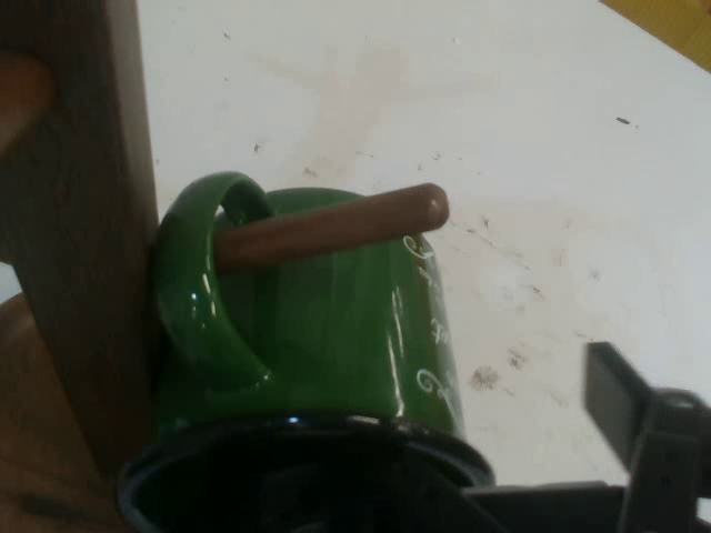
**Question:** If you measured from the camera, would the surface at 108,473 or the surface at 449,39 be closer?
**Answer:** the surface at 108,473

**Question:** If you measured from the camera, would the surface at 97,219 or the surface at 657,273 be closer?
**Answer:** the surface at 97,219

**Question:** If you measured from the camera, would the surface at 79,60 or the surface at 77,287 be closer?
**Answer:** the surface at 79,60

**Question:** the depth at the surface at 60,378? Round it.
**Answer:** 7 inches

